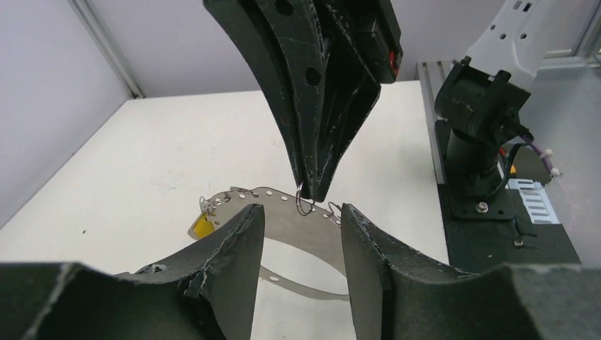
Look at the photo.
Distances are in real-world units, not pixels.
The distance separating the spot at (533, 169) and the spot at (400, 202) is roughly 18.6 cm.
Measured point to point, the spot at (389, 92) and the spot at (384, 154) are 17.3 cm apart.
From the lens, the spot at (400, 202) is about 40.8 cm away.
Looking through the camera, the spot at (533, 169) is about 41.0 cm away.
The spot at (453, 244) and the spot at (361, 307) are 30.8 cm apart.
